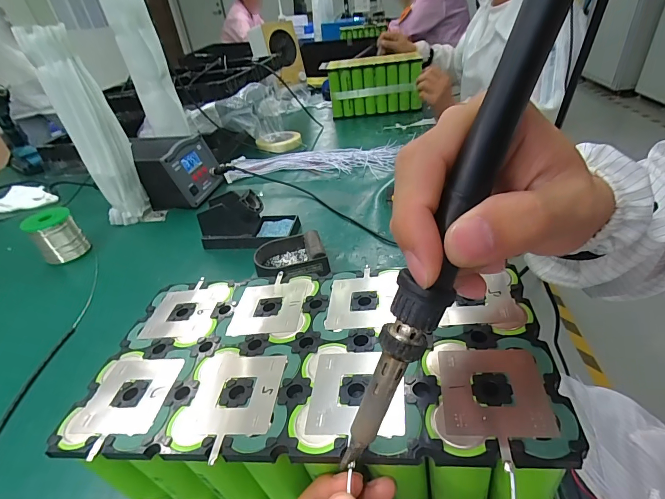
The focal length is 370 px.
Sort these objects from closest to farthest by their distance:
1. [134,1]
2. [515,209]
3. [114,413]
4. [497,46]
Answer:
1. [515,209]
2. [114,413]
3. [134,1]
4. [497,46]

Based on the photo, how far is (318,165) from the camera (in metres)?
0.820

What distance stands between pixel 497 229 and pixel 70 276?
698 millimetres

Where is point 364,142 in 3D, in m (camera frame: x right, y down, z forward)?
(0.086, -0.280, 0.984)

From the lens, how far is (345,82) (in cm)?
114.3

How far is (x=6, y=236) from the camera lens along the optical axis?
0.739m

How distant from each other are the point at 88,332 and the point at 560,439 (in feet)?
1.794

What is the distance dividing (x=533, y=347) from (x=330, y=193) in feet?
1.850

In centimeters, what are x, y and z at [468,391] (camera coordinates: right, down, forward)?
(6.9, 7.2, 17.7)

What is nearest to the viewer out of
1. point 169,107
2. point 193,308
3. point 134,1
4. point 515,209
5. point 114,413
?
point 515,209

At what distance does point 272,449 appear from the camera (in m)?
0.173

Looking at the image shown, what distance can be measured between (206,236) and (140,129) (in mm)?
495

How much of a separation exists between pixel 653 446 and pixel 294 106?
1300 millimetres

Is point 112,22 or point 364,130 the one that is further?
point 364,130

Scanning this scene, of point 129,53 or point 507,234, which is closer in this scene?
point 507,234

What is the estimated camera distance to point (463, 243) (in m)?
0.118

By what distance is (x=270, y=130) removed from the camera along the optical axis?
0.992 m

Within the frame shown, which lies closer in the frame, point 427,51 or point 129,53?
point 129,53

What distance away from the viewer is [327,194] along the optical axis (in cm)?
71.3

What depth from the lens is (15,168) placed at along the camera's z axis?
1053mm

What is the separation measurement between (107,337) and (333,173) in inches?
20.01

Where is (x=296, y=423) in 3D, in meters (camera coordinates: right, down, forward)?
(-0.018, 0.089, 0.181)

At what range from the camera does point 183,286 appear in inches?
11.91
